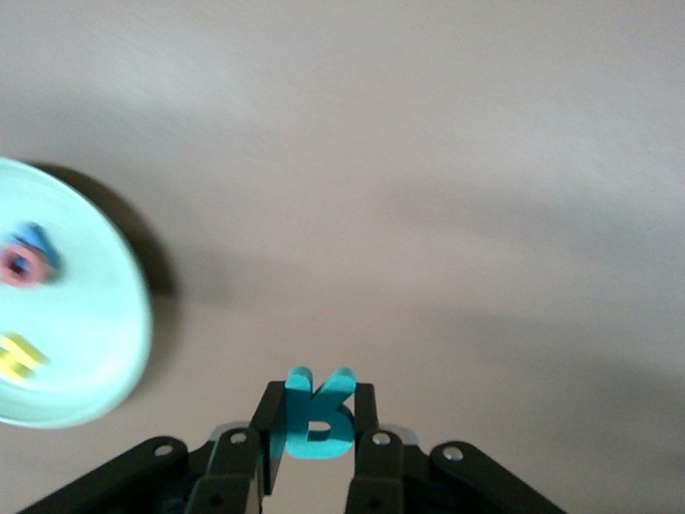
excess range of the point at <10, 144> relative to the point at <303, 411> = 13.6 cm
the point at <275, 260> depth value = 29.6 cm
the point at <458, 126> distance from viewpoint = 26.6 cm
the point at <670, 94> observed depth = 25.5 cm
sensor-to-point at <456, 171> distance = 27.4 cm
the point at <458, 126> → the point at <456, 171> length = 2.8 cm
